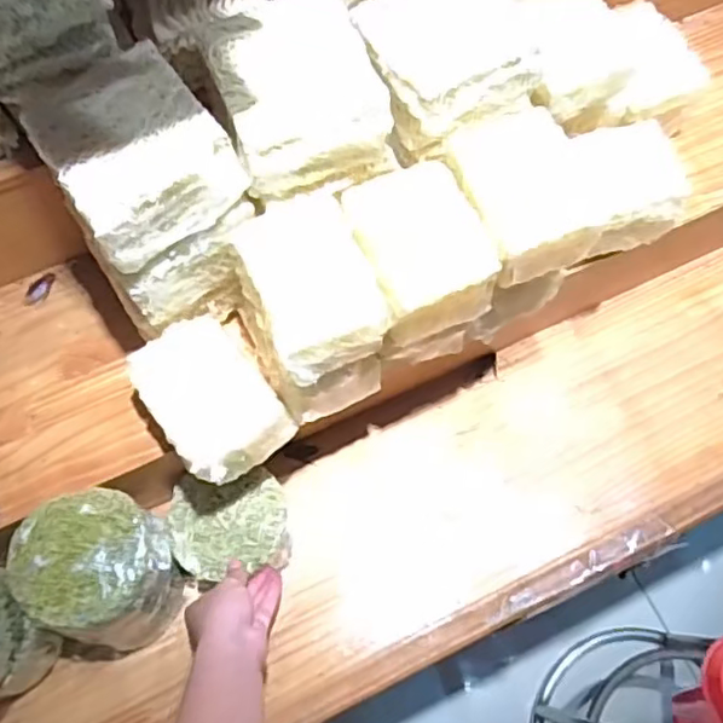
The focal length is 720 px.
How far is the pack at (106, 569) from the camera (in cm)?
64.3
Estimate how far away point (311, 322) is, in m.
0.55
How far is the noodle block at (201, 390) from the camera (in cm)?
60.3
